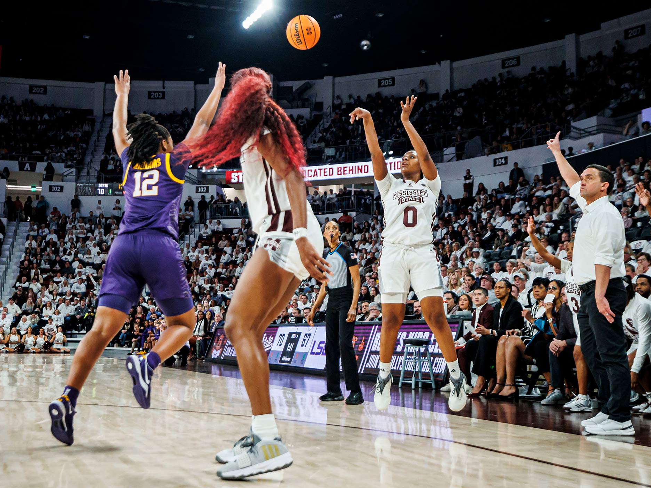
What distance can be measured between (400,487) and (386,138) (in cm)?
2443

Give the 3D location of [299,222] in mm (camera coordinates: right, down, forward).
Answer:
(-123, -103, 2817)

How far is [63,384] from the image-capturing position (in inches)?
282

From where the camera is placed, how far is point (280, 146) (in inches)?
117

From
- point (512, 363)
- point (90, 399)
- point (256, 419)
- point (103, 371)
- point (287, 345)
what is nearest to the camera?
point (256, 419)

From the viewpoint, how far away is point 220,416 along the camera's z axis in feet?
14.9

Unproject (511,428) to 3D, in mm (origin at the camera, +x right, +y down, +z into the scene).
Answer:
(1352, 1343, 4317)

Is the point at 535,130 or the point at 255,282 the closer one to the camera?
the point at 255,282

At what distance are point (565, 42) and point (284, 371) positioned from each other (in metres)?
20.8

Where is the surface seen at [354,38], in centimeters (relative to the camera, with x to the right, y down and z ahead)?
(127, -897, 2603)

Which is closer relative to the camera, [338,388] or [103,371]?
[338,388]

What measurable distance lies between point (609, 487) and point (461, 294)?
7.36m

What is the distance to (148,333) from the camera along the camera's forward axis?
1507cm

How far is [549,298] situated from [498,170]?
15418mm

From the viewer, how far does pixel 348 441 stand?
141 inches

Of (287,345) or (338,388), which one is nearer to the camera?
(338,388)

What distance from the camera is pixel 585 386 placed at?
5792 millimetres

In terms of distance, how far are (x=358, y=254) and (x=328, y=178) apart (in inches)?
306

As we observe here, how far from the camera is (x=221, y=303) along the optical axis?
56.3ft

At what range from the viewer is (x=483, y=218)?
1759 centimetres

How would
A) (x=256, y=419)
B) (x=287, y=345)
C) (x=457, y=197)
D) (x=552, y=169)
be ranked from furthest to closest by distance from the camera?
(x=457, y=197) → (x=552, y=169) → (x=287, y=345) → (x=256, y=419)

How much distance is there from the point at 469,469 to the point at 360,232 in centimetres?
1827

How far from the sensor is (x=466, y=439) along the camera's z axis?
3.72 metres
